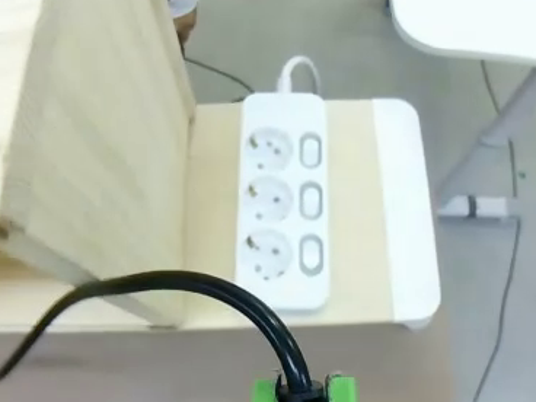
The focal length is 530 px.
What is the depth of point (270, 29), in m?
1.570
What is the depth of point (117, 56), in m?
0.233
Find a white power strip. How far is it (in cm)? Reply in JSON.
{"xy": [281, 246], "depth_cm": 38.8}
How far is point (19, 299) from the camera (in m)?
0.396
